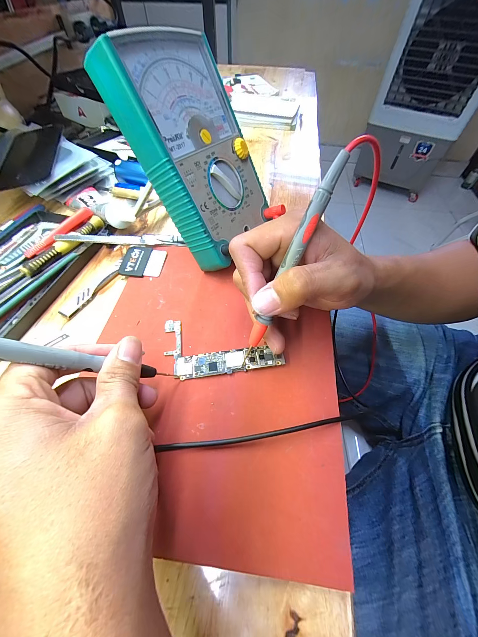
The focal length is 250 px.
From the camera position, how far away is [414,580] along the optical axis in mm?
248

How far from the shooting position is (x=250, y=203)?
253 millimetres

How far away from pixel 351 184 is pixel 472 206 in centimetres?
78.1

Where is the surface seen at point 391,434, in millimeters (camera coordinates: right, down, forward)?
(235, 178, 388)

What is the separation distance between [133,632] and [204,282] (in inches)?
8.46

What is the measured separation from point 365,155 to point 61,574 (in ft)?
7.58

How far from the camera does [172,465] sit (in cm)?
15.9

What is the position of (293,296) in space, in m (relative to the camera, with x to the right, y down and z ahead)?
(0.032, -0.013, 0.146)

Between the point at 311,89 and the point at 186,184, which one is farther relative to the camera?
the point at 311,89

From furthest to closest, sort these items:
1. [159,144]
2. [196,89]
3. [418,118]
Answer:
[418,118]
[196,89]
[159,144]

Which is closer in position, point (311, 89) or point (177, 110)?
point (177, 110)

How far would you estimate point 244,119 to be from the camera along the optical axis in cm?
49.1

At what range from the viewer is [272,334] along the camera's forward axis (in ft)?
0.62

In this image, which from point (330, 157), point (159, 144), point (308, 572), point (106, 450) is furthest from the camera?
point (330, 157)

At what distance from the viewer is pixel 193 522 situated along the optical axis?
0.468 feet

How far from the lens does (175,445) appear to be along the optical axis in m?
0.16

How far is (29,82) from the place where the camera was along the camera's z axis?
507 millimetres

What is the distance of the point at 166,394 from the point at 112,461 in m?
0.09

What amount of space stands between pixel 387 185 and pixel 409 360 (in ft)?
5.86

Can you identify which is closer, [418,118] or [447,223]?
[418,118]

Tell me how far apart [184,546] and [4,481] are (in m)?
0.10

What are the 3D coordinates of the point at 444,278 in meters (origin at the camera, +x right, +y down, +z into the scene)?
(0.206, -0.040, 0.252)

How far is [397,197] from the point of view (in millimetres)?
1735
